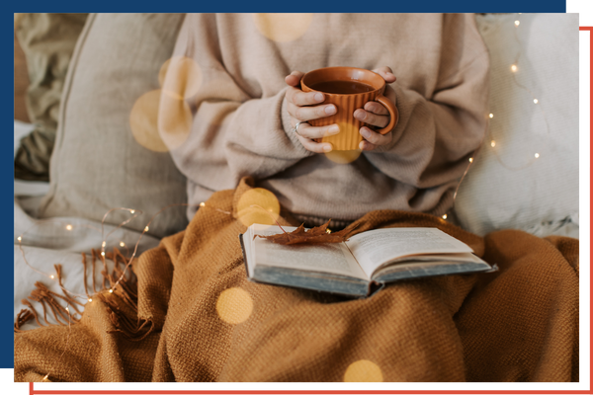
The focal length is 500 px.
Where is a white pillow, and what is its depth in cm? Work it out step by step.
Position in the image: (526, 129)
Edges: (520, 228), (542, 15)
Span in pixels = √((542 - 520)² + (228 - 15)²) = 214 px
Physical span ≈ 34.4 cm
Depth = focal length · physical span / span in pixels = 500 · 34.4 / 214 = 80.4 cm
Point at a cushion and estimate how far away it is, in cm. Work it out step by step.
Position in the image: (108, 132)
Edges: (112, 223), (122, 14)
Span in pixels = √((122 - 112)² + (223 - 14)²) = 209 px
Physical span ≈ 36.0 cm
Depth = focal length · physical span / span in pixels = 500 · 36.0 / 209 = 86.1 cm
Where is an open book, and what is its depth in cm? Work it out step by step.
Position in the image: (356, 260)
Edges: (245, 262), (490, 266)
Span in pixels = √((490 - 245)² + (266 - 262)²) = 245 px
Physical span ≈ 26.4 cm
Depth = focal length · physical span / span in pixels = 500 · 26.4 / 245 = 53.9 cm
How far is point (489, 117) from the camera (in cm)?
82.0
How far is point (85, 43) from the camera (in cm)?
88.3
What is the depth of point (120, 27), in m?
0.88
